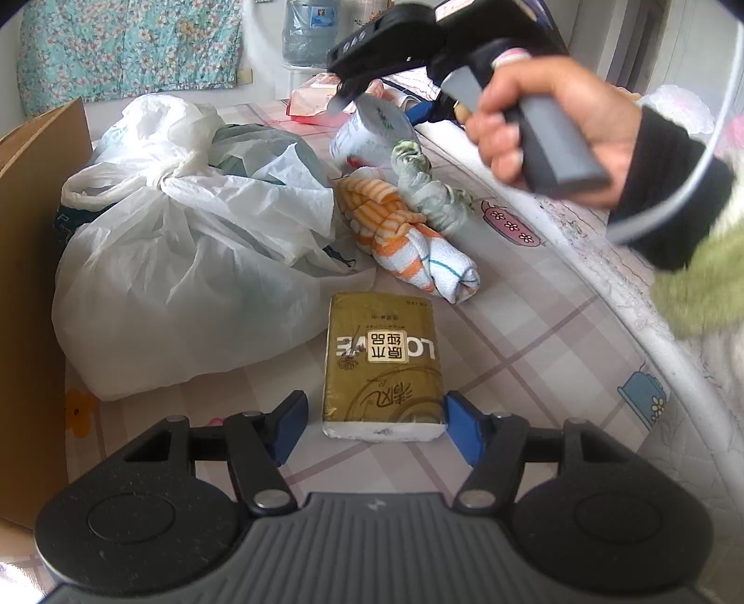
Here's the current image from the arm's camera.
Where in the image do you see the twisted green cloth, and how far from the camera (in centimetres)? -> (428, 191), 23.2 centimeters
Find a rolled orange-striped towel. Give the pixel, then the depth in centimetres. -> (400, 233), 20.8 centimeters
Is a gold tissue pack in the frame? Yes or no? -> yes
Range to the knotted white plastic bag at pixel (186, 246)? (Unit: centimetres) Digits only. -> 13.9
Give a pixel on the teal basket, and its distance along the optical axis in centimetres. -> not in this picture
